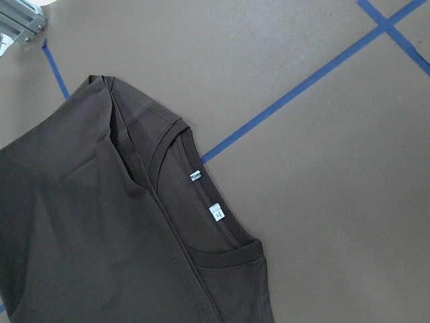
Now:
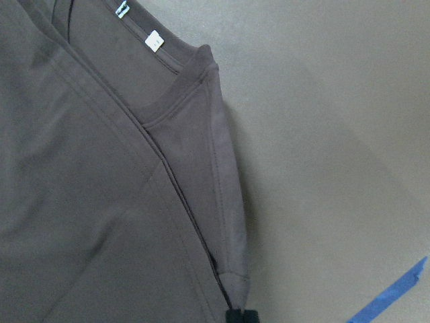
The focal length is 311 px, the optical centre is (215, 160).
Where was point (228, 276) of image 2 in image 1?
out of view
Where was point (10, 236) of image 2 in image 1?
out of view
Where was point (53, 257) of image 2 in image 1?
out of view
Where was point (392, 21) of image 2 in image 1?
out of view
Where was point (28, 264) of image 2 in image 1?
out of view
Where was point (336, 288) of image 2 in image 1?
out of view
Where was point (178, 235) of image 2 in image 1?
out of view
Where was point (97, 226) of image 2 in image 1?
out of view
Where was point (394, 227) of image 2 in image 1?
out of view
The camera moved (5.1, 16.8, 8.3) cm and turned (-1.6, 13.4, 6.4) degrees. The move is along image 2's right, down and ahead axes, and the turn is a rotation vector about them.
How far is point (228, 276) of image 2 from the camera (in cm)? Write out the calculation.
Same point in image 1: out of view, so can't triangulate
Depth ~ 20.0 cm
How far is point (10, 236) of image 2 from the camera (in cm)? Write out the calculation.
Same point in image 1: out of view, so can't triangulate
Depth ~ 27.2 cm
